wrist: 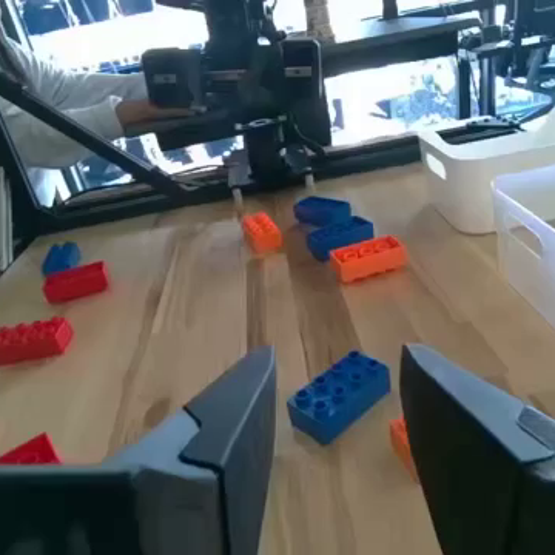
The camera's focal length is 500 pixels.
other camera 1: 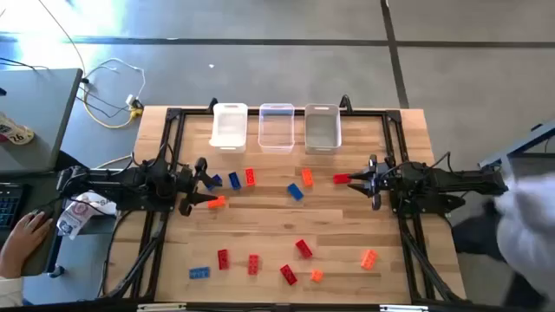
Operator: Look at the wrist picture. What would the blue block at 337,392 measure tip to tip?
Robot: 0.069 m
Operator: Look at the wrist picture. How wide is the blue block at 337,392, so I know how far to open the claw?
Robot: 0.037 m
